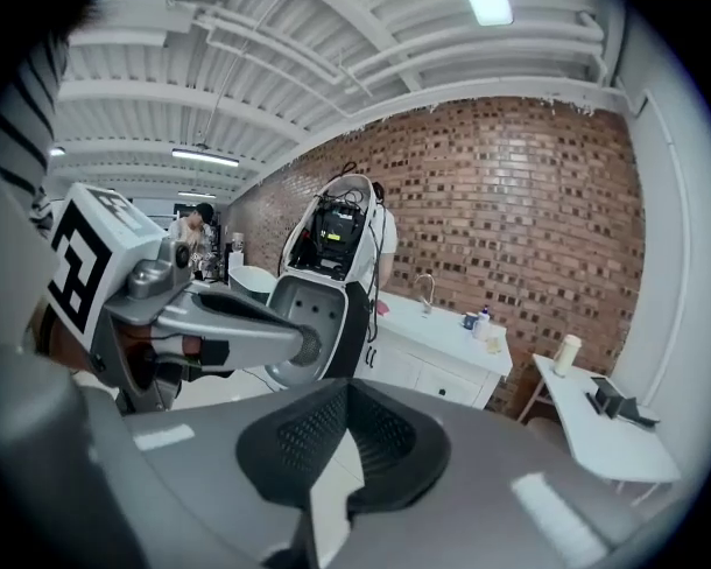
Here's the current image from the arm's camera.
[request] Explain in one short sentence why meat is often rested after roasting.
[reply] Resting lets the juices settle back through the meat so fewer run out when it is cut.
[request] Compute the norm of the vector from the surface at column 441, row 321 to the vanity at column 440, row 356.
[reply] ~34.7 cm.
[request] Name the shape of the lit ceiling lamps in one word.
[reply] Rectangular
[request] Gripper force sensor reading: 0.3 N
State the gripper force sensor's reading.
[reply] 0.3 N
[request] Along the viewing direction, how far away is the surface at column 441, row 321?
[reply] ~103.5 cm.
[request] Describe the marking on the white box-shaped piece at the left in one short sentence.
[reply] It has a bold black-and-white square marker pattern printed on it.
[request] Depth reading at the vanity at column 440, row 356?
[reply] ~73.7 cm.
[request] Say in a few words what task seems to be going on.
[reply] Possibly cleaning at a sink counter
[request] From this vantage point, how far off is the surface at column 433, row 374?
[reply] ~75.7 cm.
